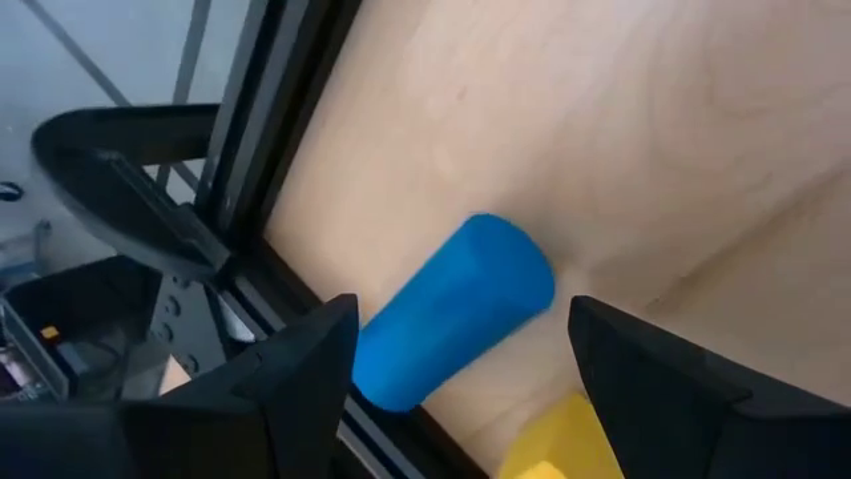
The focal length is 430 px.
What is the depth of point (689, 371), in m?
0.066
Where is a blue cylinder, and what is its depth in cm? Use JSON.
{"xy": [480, 288], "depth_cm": 9.8}
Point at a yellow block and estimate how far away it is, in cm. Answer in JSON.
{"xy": [560, 450], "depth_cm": 10.4}
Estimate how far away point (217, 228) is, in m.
0.156
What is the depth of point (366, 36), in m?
0.122
